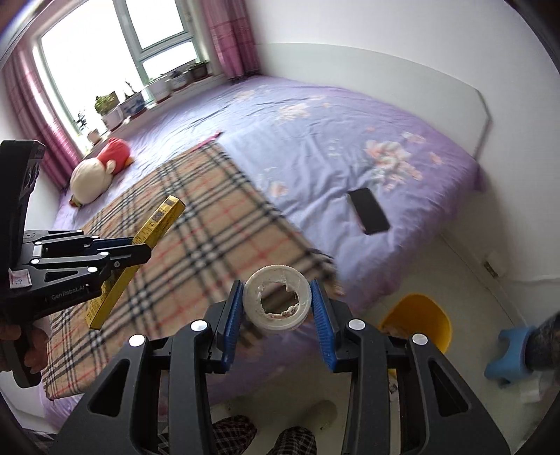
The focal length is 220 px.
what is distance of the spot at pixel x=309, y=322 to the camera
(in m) around 0.421 meters
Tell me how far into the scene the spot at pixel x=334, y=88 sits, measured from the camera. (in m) around 1.037 meters
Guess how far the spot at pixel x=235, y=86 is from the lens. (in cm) around 149.1 centimeters
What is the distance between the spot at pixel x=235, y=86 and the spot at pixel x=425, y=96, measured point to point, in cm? around 145.8 centimeters
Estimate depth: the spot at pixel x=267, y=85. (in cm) around 137.3 centimeters
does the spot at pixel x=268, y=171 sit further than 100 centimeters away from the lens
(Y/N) N
